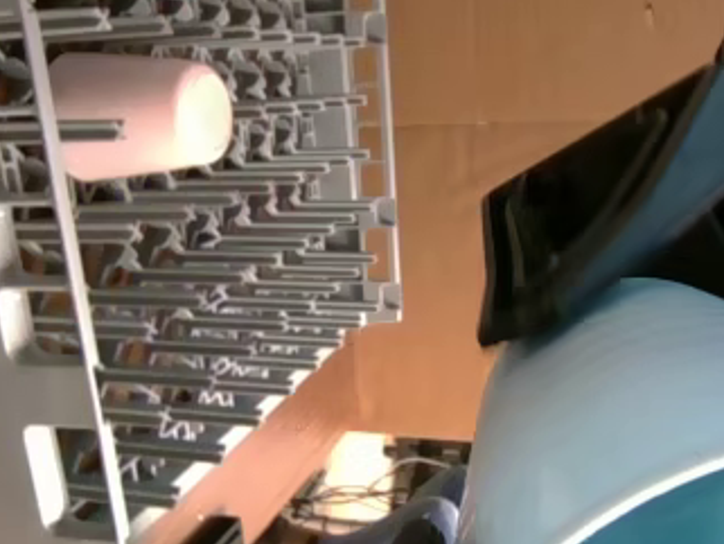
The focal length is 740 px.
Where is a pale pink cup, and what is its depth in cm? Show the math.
Location: (156, 93)
Endpoints: (140, 57), (140, 174)
Apparent size = 174 − 57 = 117 px
Physical size ≈ 6.4 cm
Distance from the camera = focal length × physical size ÷ apparent size = 740 × 6.4 ÷ 117 = 40.5 cm
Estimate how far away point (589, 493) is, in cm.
6.5
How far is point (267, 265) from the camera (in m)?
0.672
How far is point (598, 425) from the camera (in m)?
0.078
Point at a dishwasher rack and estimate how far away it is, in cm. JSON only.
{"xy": [152, 296], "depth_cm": 51.1}
